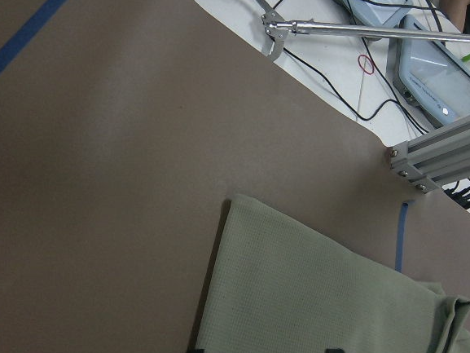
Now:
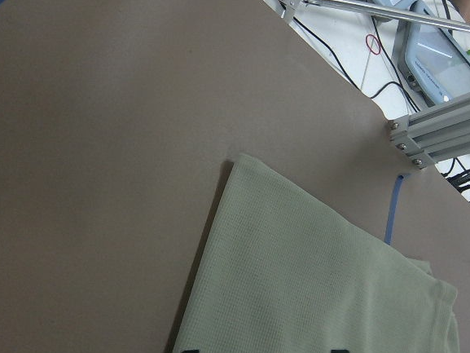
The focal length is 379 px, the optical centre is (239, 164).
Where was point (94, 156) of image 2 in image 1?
[91, 230]
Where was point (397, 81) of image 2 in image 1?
[394, 99]
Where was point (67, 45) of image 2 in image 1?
[57, 120]
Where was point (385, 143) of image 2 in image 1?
[386, 170]
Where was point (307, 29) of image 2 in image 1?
[297, 58]
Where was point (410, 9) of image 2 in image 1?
[400, 25]
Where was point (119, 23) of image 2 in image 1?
[108, 89]
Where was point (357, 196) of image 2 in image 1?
[363, 230]
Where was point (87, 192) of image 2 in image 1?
[86, 268]
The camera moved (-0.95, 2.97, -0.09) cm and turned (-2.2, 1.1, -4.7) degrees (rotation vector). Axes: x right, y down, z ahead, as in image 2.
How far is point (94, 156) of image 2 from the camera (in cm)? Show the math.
In image 1: (91, 230)
Lens distortion: small
With the camera's turn undone = (91, 230) rotated by (2.2, -1.1, 4.7) degrees = (79, 203)
Disparity in y = 203 − 156 = 47 px
Pixels from centre = 203 − 164 = 39 px
Depth = (focal length × move down − pixels from centre × move ahead) / disparity = (379 × 2.97 − 39 × (-0.09)) / 47 = (1125.63 − (-3.51)) / 47 = 1129.14 / 47 = 24.0 cm
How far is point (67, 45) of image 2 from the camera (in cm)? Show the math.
In image 1: (57, 120)
Lens distortion: small
With the camera's turn undone = (57, 120) rotated by (2.2, -1.1, 4.7) degrees = (52, 89)
Disparity in y = 89 − 45 = 44 px
Pixels from centre = 89 − 164 = -75 px
Depth = (focal length × move down − pixels from centre × move ahead) / disparity = (379 × 2.97 − (-75) × (-0.09)) / 44 = (1125.63 − 6.75) / 44 = 1118.88 / 44 = 25.4 cm
